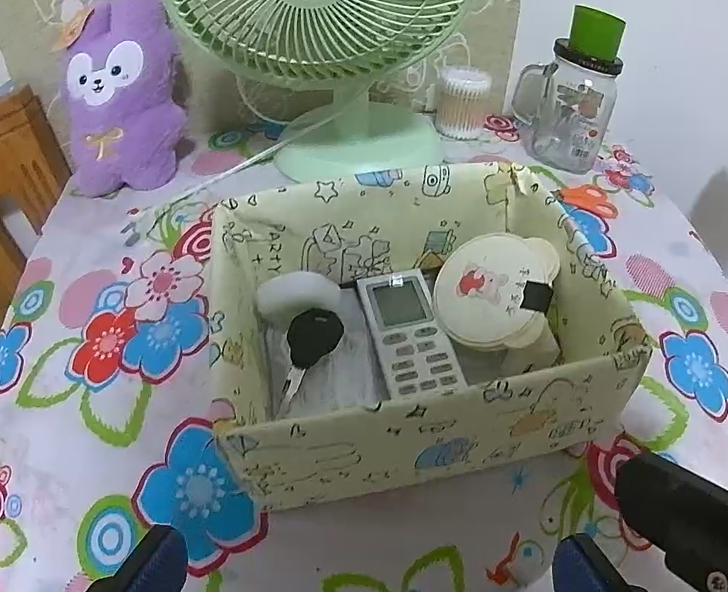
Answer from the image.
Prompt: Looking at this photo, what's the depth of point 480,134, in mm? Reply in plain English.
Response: The depth at point 480,134 is 501 mm.

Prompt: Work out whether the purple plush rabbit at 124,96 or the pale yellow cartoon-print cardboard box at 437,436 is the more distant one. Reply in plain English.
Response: Of the purple plush rabbit at 124,96 and the pale yellow cartoon-print cardboard box at 437,436, the one farther from the camera is the purple plush rabbit.

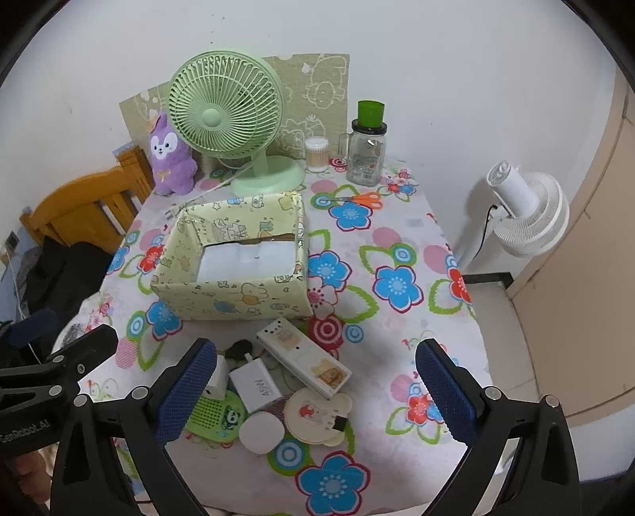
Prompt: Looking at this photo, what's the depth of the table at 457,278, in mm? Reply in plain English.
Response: The depth at the table at 457,278 is 363 mm.

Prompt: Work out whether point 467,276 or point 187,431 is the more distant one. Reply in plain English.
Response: Of point 467,276 and point 187,431, the one farther from the camera is point 467,276.

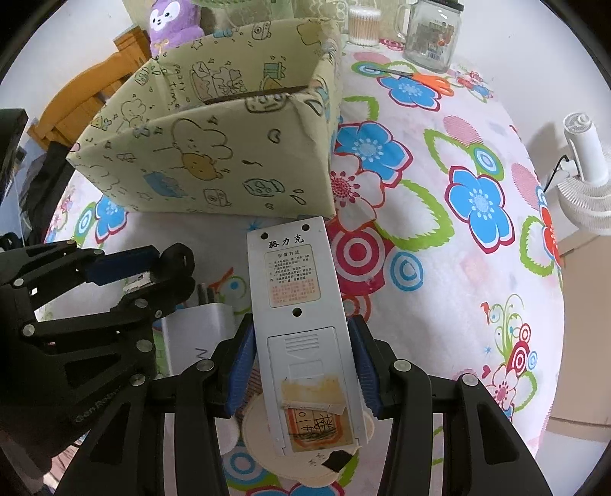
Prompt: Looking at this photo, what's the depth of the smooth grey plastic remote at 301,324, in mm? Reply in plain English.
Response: The depth at the smooth grey plastic remote at 301,324 is 104 mm.

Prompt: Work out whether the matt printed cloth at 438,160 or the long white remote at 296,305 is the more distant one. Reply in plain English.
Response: Of the matt printed cloth at 438,160 and the long white remote at 296,305, the one farther from the camera is the matt printed cloth.

